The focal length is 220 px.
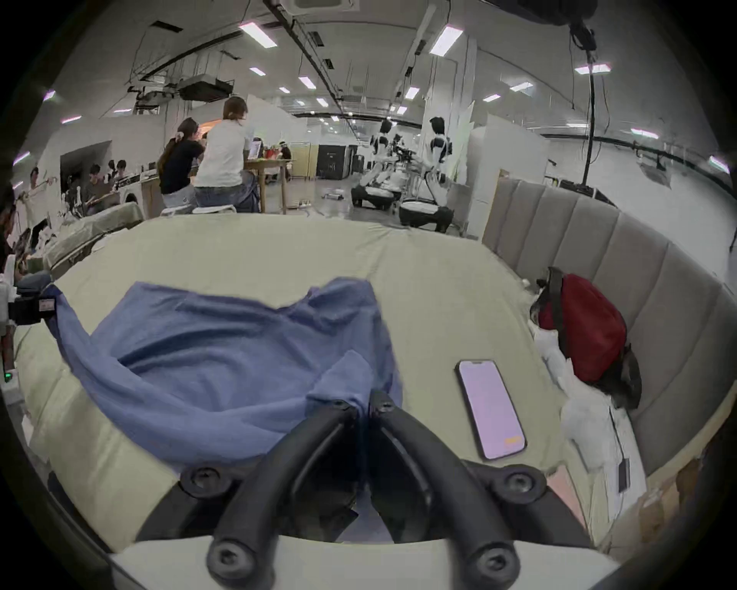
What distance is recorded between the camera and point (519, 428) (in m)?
0.218

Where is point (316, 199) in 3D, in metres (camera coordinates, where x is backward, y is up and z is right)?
(-3.688, 1.743, -0.955)

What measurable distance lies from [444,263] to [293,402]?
587 millimetres

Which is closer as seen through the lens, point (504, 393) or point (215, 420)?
point (215, 420)

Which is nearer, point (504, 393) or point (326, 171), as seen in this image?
point (504, 393)

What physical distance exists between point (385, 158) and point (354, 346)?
11.355ft

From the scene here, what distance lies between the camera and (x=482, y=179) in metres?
2.326

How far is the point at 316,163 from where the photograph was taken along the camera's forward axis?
618.8cm

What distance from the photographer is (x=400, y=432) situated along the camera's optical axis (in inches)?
2.73

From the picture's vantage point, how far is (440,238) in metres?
0.896

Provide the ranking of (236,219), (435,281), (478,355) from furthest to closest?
1. (236,219)
2. (435,281)
3. (478,355)

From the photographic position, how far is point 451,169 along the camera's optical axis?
277.9 cm

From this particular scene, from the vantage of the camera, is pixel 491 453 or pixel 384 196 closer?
pixel 491 453

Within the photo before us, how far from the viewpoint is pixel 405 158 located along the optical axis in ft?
8.334

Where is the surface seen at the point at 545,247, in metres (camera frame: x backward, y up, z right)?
(-0.530, 0.149, 0.555)

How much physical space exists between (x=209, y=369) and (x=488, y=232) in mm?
1084

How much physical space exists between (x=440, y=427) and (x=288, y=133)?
8.223 m

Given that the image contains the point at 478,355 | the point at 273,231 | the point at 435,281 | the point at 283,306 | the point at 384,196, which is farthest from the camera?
the point at 384,196

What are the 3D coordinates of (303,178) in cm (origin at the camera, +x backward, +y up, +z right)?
(-633.5, 385.7, -216.0)

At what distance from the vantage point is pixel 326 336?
32.8 cm

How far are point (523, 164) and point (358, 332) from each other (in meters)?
3.190

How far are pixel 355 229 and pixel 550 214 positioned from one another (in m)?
0.708

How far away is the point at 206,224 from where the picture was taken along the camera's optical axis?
0.763 metres
